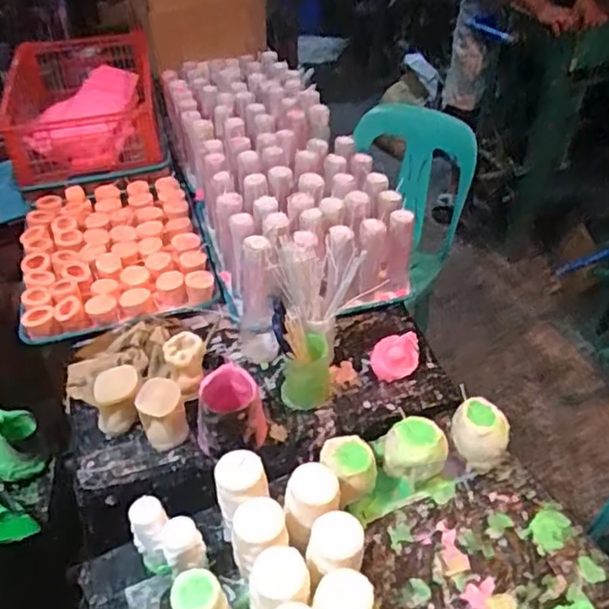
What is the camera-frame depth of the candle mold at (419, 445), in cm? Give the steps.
Edge pixels: (416, 416), (416, 482)
Actual size parallel to the image plane ≈ 8.7 cm
Apparent size = 482 − 416 = 66 px
Focal length ≈ 630 px
Depth = focal length × actual size ÷ apparent size = 630 × 8.7 ÷ 66 = 83.0 cm
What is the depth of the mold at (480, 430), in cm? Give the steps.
Edge pixels: (479, 396), (479, 472)
Actual size parallel to the image plane ≈ 10.3 cm
Apparent size = 472 − 396 = 76 px
Depth = focal length × actual size ÷ apparent size = 630 × 10.3 ÷ 76 = 85.4 cm
